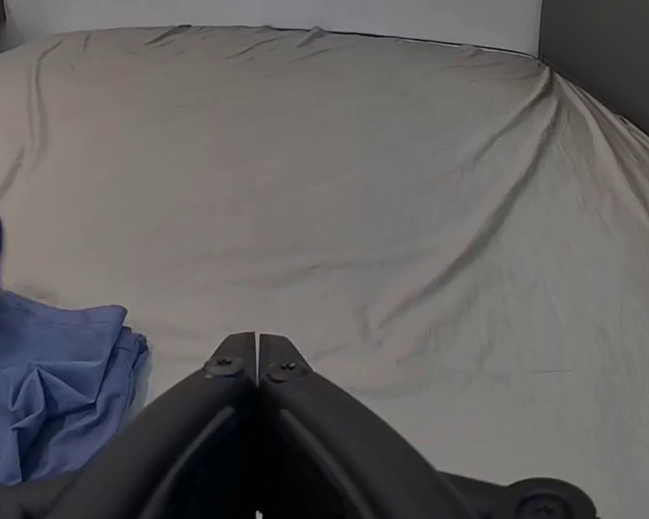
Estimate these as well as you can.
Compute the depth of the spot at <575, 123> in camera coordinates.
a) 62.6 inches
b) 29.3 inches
b) 29.3 inches
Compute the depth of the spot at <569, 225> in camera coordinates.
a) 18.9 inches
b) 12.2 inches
a) 18.9 inches
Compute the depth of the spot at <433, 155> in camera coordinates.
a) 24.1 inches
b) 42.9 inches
a) 24.1 inches
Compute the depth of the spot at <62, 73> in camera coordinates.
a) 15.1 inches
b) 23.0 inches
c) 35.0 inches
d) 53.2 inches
c) 35.0 inches
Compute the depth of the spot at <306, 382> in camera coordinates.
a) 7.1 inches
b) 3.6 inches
b) 3.6 inches
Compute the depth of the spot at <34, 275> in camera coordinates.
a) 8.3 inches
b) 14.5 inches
b) 14.5 inches
